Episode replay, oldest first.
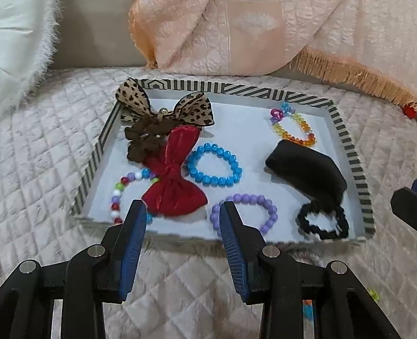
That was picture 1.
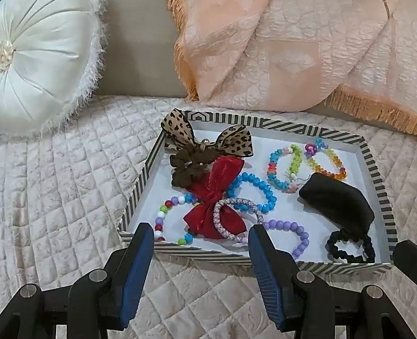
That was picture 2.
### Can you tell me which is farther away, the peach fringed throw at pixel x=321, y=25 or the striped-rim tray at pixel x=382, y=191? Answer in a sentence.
In this photo, of the peach fringed throw at pixel x=321, y=25 and the striped-rim tray at pixel x=382, y=191, the more distant one is the peach fringed throw.

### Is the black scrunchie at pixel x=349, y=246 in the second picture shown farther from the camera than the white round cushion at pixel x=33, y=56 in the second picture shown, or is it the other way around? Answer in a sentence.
Looking at the black scrunchie at pixel x=349, y=246 in the second picture shown and the white round cushion at pixel x=33, y=56 in the second picture shown, the one further back is the white round cushion.

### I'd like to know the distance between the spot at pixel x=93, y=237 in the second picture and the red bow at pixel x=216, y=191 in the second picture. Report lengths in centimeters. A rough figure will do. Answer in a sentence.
The distance of the spot at pixel x=93, y=237 in the second picture from the red bow at pixel x=216, y=191 in the second picture is about 17 centimetres.

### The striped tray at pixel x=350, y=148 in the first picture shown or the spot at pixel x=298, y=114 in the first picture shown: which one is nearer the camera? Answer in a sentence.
Of the striped tray at pixel x=350, y=148 in the first picture shown and the spot at pixel x=298, y=114 in the first picture shown, the one in front from the camera's view is the striped tray at pixel x=350, y=148 in the first picture shown.

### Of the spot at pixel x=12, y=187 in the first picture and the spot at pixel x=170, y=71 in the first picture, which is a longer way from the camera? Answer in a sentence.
Between the spot at pixel x=12, y=187 in the first picture and the spot at pixel x=170, y=71 in the first picture, the object deeper in the scene is the spot at pixel x=170, y=71 in the first picture.

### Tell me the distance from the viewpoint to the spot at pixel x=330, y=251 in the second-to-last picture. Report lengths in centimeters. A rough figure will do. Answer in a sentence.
The camera is separated from the spot at pixel x=330, y=251 in the second-to-last picture by 23 centimetres.

